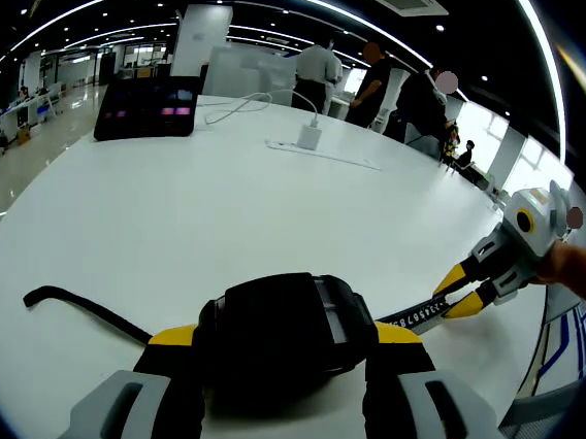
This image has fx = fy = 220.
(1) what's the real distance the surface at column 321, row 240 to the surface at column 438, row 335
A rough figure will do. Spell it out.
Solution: Eighteen centimetres.
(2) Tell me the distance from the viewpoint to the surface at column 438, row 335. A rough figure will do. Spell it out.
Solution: Seventeen centimetres.
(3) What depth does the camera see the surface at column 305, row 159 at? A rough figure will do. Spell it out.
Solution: Forty-three centimetres.
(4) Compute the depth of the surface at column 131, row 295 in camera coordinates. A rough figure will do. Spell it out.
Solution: Thirteen centimetres.
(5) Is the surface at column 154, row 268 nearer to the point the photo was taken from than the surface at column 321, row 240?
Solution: Yes.
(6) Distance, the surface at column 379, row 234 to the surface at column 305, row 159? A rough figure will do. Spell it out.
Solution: Twenty-two centimetres.
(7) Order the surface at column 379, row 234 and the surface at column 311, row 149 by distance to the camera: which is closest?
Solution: The surface at column 379, row 234.
